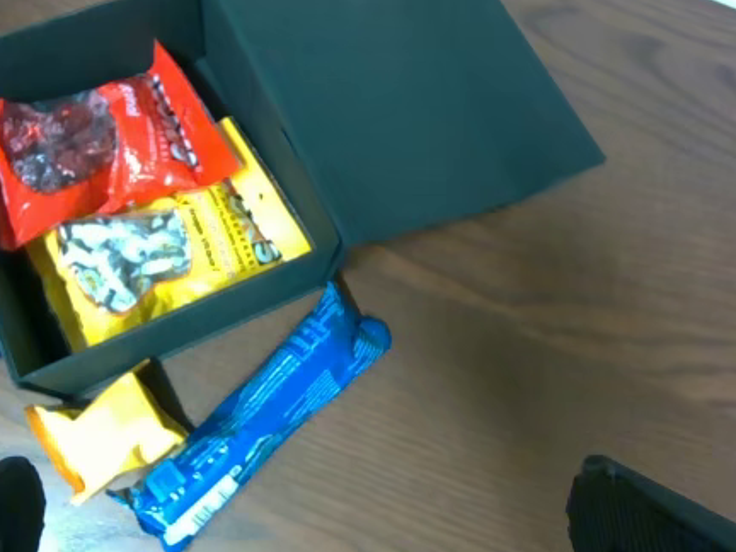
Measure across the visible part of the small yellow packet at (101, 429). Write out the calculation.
True span ≈ 6.6 cm
Opposite edges: (49, 458), (154, 401)
Span in pixels = √((154 - 49)² + (458 - 401)²) = 119 px
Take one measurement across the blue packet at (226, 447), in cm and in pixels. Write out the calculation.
True span ≈ 17.0 cm
Opposite edges: (143, 529), (360, 317)
Span in pixels = √((360 - 143)² + (529 - 317)²) = 303 px
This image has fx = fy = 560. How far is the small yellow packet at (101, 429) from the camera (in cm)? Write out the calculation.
Distance from the camera = focal length × true span / span in pixels = 560 × 6.6 / 119 = 31.1 cm
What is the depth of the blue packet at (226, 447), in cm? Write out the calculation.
Distance from the camera = focal length × true span / span in pixels = 560 × 17.0 / 303 = 31.4 cm
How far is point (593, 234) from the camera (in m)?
0.401
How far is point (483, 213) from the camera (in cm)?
39.7
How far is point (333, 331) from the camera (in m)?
0.318
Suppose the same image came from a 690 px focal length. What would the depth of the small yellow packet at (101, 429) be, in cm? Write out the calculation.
Distance from the camera = focal length × true span / span in pixels = 690 × 6.6 / 119 = 38.3 cm
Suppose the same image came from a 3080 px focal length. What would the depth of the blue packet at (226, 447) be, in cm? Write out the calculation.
Distance from the camera = focal length × true span / span in pixels = 3080 × 17.0 / 303 = 172.8 cm
